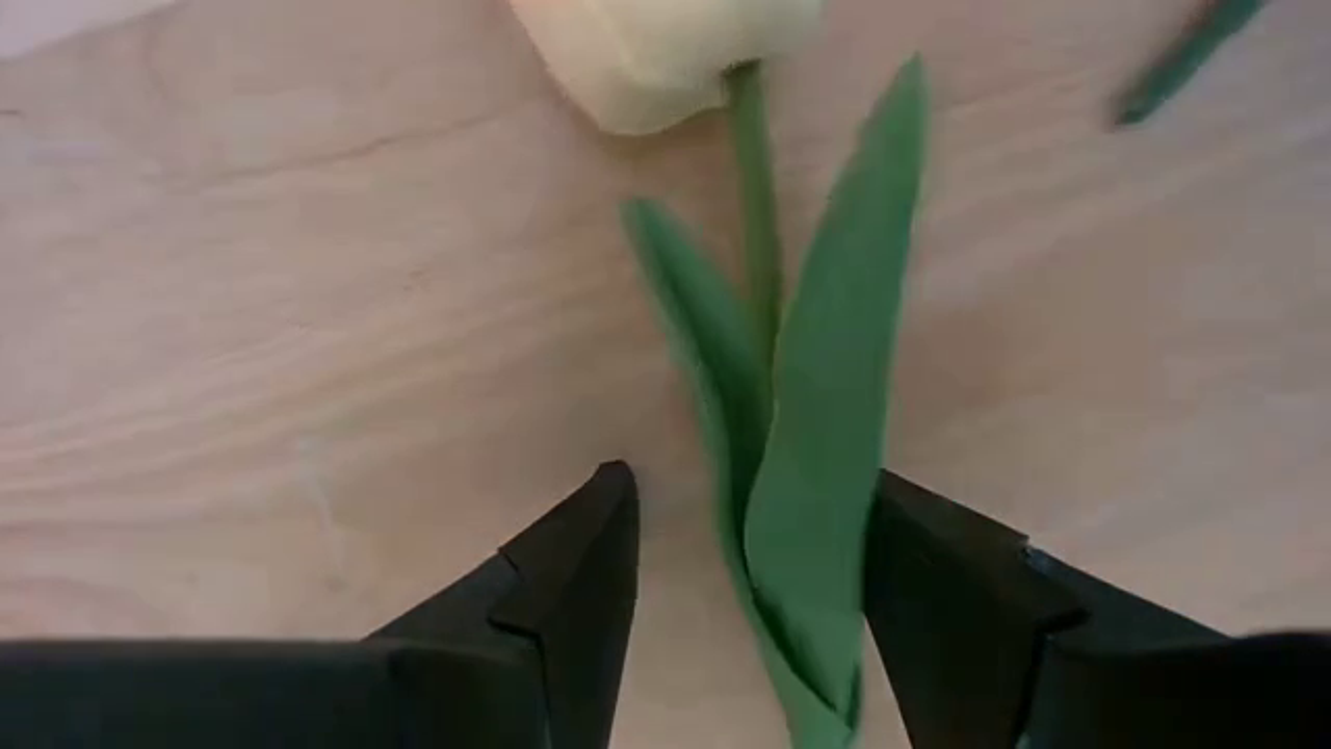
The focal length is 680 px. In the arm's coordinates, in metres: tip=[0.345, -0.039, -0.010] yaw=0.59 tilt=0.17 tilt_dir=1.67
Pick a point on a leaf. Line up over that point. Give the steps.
Leaf: pixel (843, 627)
Going straight down, the gripper lands at: (733, 498)
Error right in the image ≈ 0.016 m
Error up in the image ≈ -0.018 m
Image right, in the arm's axes = (cos(yaw), sin(yaw)) = (cos(0.59), sin(0.59)) = (0.831, 0.556)
Image up, in the arm's axes = (-sin(yaw), cos(yaw)) = (-0.556, 0.831)
Move = error right × image right + error up × image up = 0.016 × (0.831, 0.556) + (-0.018) × (-0.556, 0.831) = (0.023, -0.006) m
Target = tip + move = (0.345, -0.039) + (0.023, -0.006) = (0.368, -0.045) m
Length of the move = √(0.023² + (-0.006)²) = 0.024 m
Lined up to begin with (within 0.02 m)? 0.024 ≥ 0.02, so no
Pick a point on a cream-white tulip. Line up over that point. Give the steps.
Cream-white tulip: pixel (656, 53)
Going straight down, the gripper lands at: (733, 498)
Error right in the image ≈ -0.013 m
Error up in the image ≈ 0.065 m
Image right, in the arm's axes = (cos(yaw), sin(yaw)) = (cos(0.59), sin(0.59)) = (0.831, 0.556)
Image up, in the arm's axes = (-sin(yaw), cos(yaw)) = (-0.556, 0.831)
Move = error right × image right + error up × image up = -0.013 × (0.831, 0.556) + 0.065 × (-0.556, 0.831) = (-0.047, 0.047) m
Target = tip + move = (0.345, -0.039) + (-0.047, 0.047) = (0.298, 0.008) m
Length of the move = √((-0.047)² + 0.047²) = 0.066 m
Lined up to begin with (within 0.02 m)? 0.066 ≥ 0.02, so no
